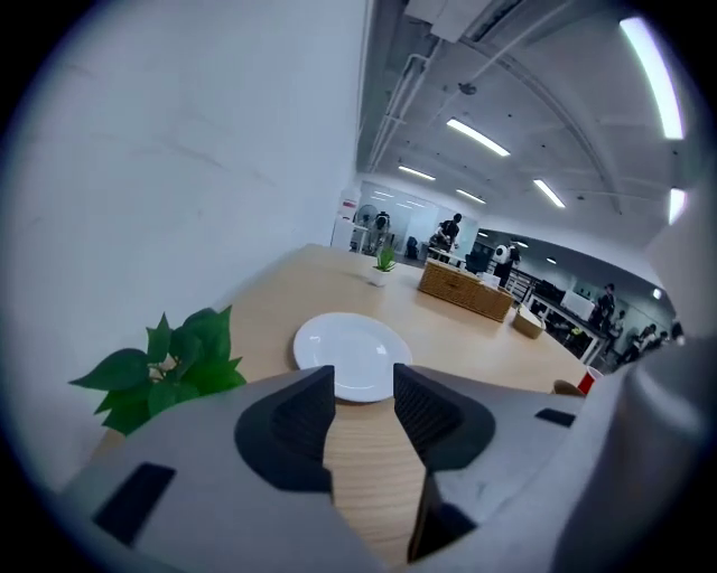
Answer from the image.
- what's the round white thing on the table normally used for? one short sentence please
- it's normally used for serving or holding food.
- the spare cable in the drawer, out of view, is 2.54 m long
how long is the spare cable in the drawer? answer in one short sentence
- the spare cable is 2.54 m long.
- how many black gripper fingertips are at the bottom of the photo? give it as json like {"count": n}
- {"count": 2}
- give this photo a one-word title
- workspace
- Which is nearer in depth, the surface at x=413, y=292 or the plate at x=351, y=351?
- The plate at x=351, y=351, by the look of it.
